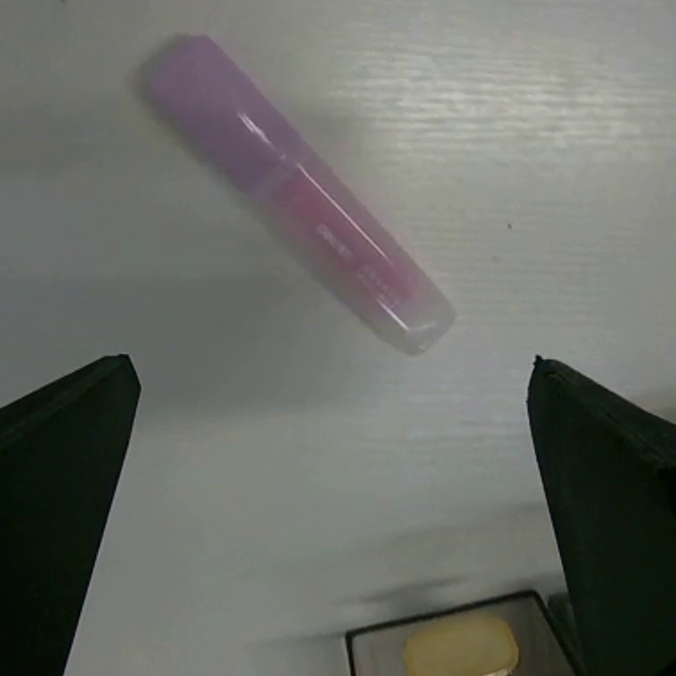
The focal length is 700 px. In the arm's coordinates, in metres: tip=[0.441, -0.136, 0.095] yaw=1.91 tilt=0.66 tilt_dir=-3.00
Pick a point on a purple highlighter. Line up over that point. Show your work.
Purple highlighter: pixel (197, 88)
Going straight down, the gripper lands at: (296, 285)
Gap right in the picture ≈ -0.028 m
Gap up in the picture ≈ 0.062 m
Picture right, in the arm's axes = (cos(yaw), sin(yaw)) = (cos(1.91), sin(1.91)) = (-0.333, 0.943)
Picture up, in the arm's axes = (-sin(yaw), cos(yaw)) = (-0.943, -0.333)
Move = gap right × picture right + gap up × picture up = -0.028 × (-0.333, 0.943) + 0.062 × (-0.943, -0.333) = (-0.049, -0.047) m
Target = tip + move = (0.441, -0.136) + (-0.049, -0.047) = (0.392, -0.183) m
Distance to move = √((-0.049)² + (-0.047)²) = 0.068 m
Lined up before moving (within 0.02 m)? 0.068 ≥ 0.02, so no
